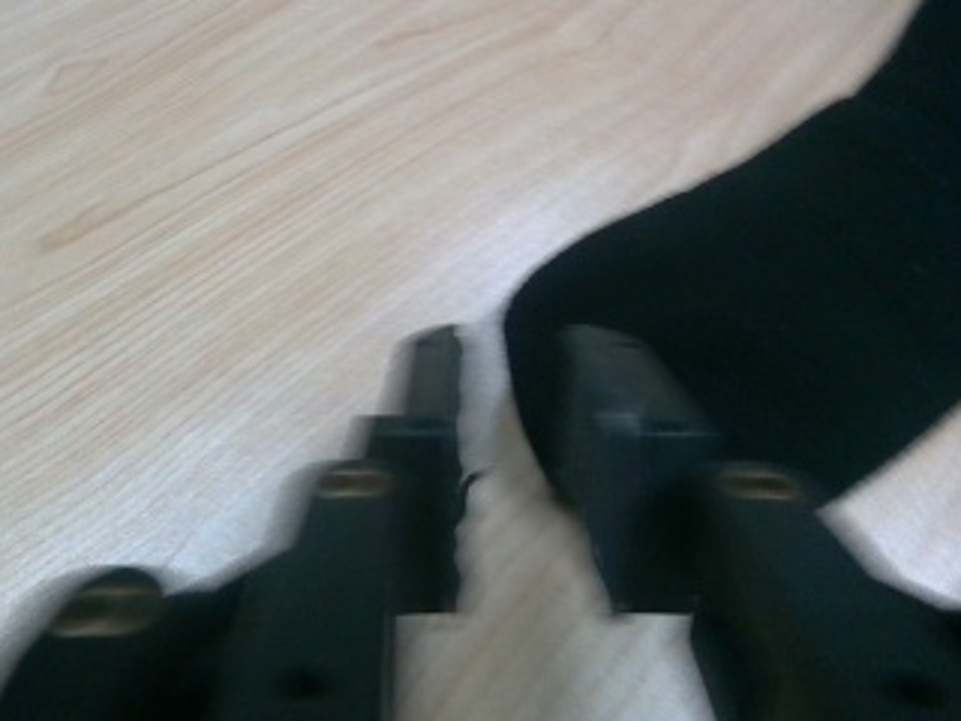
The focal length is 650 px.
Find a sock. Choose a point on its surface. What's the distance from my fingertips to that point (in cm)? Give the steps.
Where the fingertips would meet: at (512, 404), depth ≈ 11.4 cm
Sock: at (830, 286), depth ≈ 15.6 cm
Forward = object depth − fingertip depth = 15.6 − 11.4 = 4.2 cm
Right of the fingertips ≈ 8.0 cm
Down from the fingertips ≈ -2.5 cm
Straight-line distance = √(forward² + right² + down²) = √(4.2² + 8.0² + (-2.5)²) = 9.4 cm
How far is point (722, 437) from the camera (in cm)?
13.1
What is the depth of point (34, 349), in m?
0.157
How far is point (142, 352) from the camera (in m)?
0.157
